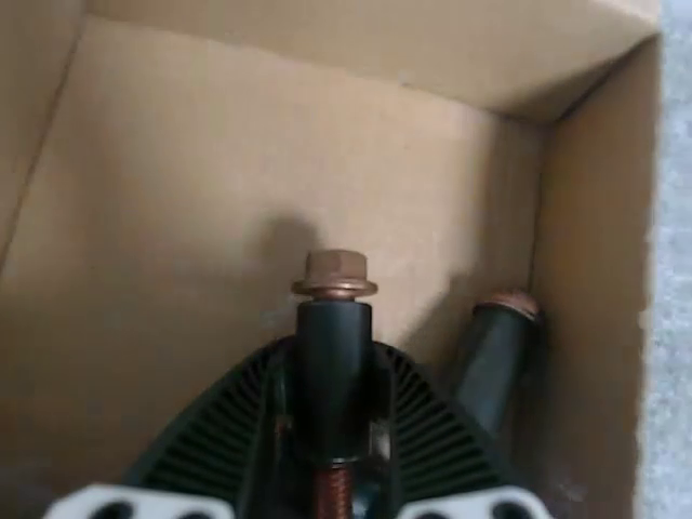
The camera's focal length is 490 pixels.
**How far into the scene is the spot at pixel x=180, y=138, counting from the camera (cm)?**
15.5cm

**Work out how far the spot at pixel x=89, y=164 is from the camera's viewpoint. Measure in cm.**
15.0cm

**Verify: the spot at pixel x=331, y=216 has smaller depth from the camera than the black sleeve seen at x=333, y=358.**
No

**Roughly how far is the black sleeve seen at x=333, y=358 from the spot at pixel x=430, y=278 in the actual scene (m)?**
0.056m

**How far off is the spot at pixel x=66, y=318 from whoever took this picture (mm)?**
141mm

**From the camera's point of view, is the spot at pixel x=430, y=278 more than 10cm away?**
Yes

